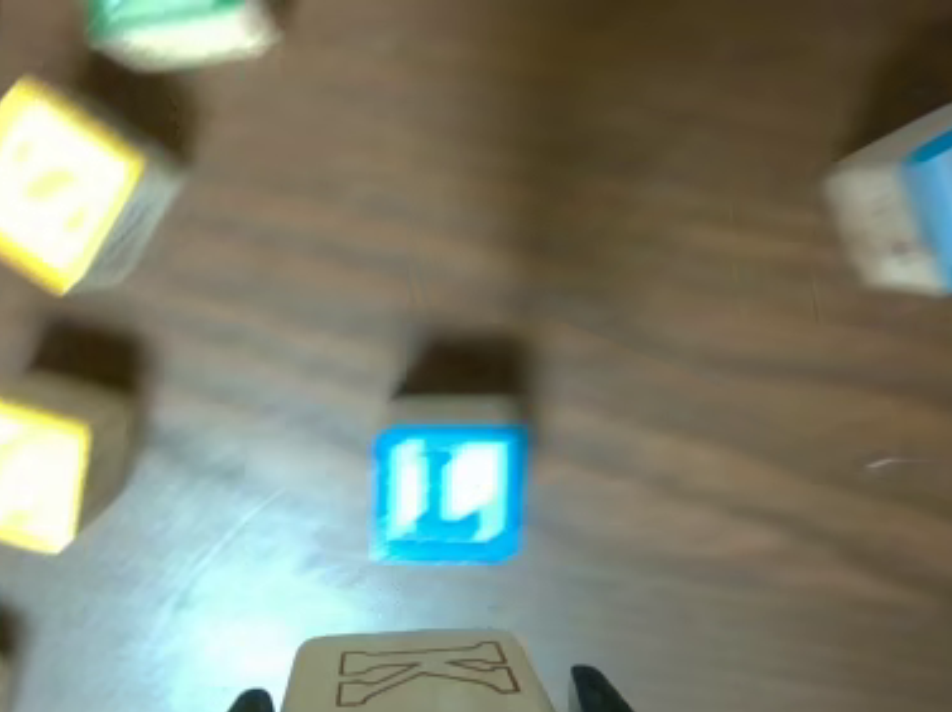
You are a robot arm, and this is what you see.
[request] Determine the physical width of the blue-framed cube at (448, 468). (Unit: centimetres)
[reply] 3.1 cm
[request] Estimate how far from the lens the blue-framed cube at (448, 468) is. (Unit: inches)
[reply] 6.9 in
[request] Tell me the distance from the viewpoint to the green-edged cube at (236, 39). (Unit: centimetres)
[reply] 17.1 cm
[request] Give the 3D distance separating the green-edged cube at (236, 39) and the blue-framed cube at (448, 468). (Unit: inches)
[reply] 4.0 in
